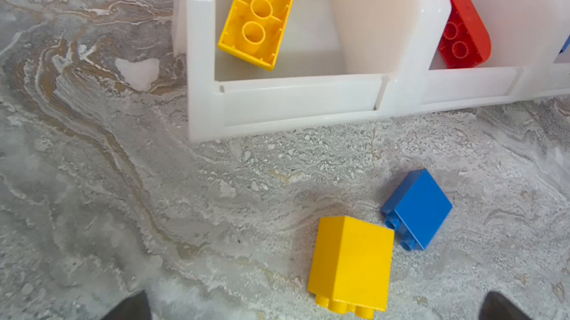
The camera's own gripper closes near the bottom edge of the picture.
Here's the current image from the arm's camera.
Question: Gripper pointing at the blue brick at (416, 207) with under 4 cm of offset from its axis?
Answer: Nope.

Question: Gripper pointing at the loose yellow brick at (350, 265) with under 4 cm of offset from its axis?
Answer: Nope.

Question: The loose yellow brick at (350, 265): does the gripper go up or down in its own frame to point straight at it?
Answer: Down.

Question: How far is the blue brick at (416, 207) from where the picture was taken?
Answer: Roughly 21.8 cm.

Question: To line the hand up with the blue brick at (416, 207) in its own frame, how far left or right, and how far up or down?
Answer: Right: 6.7 cm, down: 5.9 cm.

